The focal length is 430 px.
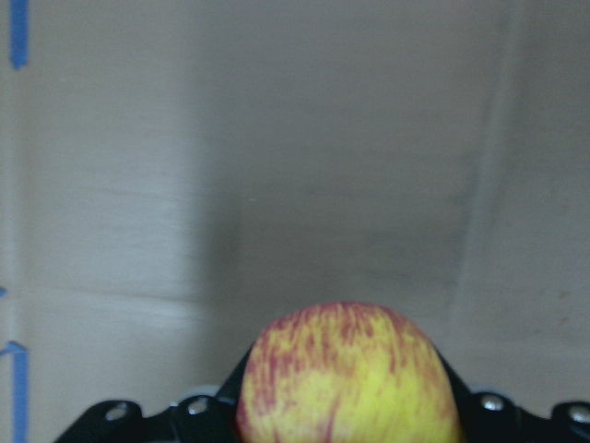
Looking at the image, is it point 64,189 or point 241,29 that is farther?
point 64,189

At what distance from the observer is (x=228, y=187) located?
201 mm

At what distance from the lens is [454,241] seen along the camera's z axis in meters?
0.20

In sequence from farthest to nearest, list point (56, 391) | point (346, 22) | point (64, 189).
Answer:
point (56, 391) > point (64, 189) > point (346, 22)

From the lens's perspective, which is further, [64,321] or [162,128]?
[64,321]

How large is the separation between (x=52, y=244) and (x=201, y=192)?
8.1cm

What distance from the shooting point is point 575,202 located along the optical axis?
0.19 m

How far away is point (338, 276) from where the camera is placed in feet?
0.67

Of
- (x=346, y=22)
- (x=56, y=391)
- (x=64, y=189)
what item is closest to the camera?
(x=346, y=22)

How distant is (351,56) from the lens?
185mm

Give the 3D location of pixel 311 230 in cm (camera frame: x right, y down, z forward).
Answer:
(0.4, 0.4, 20.2)

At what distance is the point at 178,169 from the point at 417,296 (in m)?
0.13

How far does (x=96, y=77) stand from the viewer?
194mm

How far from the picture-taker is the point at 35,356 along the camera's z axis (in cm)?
22.6

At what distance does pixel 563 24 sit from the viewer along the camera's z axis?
6.90 inches

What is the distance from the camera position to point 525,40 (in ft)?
0.58

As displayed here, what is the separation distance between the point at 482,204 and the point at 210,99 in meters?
0.13

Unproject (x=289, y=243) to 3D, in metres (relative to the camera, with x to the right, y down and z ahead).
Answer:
(-0.007, 0.010, 0.204)

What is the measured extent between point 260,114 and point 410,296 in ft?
0.36

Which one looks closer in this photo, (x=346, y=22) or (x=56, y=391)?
(x=346, y=22)

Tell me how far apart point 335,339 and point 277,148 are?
0.10m

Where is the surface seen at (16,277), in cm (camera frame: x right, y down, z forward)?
(-14.6, 2.8, 21.8)

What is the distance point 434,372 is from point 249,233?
11.3cm
